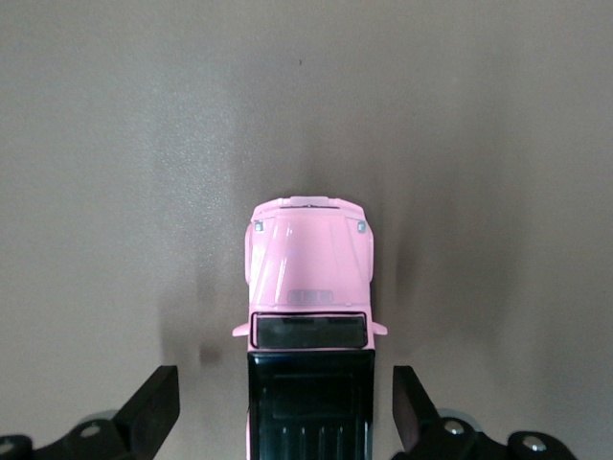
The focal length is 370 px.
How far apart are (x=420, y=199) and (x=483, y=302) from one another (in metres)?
0.058

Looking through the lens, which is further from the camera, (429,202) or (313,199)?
(429,202)

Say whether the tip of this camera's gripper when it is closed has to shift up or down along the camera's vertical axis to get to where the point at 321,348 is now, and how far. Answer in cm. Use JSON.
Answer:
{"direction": "up", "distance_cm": 2.3}

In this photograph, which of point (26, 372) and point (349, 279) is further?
point (26, 372)

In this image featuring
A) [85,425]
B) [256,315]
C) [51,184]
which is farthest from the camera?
[51,184]

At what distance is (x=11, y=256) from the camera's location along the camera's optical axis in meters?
0.166

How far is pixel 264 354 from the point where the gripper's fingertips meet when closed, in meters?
0.045

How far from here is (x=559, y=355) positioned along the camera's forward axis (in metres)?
0.181

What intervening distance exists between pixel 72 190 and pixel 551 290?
8.97 inches

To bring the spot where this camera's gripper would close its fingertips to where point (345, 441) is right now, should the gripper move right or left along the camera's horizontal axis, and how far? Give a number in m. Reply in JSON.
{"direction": "right", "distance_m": 0.023}

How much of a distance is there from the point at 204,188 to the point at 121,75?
0.198ft

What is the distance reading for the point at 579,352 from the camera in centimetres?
18.1

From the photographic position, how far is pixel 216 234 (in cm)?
16.9

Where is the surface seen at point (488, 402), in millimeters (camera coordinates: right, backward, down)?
(89, -182, 83)

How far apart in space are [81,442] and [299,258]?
85 mm

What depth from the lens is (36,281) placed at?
0.168m

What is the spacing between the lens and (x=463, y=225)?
0.567 feet

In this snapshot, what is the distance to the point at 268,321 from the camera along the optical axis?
5.28 inches

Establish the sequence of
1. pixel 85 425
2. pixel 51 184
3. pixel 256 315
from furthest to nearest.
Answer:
pixel 51 184
pixel 256 315
pixel 85 425

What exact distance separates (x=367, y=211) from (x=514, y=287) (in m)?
0.080

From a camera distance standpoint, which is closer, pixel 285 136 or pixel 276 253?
pixel 276 253

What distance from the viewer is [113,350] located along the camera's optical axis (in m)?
0.172

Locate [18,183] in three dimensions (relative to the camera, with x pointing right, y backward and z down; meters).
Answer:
(-0.129, -0.164, -0.023)

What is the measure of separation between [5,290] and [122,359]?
6.1 cm

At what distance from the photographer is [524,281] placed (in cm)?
17.6

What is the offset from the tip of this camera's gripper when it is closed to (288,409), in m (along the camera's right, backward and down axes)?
(0.003, 0.039, -0.003)

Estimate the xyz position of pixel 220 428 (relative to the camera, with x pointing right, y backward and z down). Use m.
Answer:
(-0.043, -0.178, 0.094)
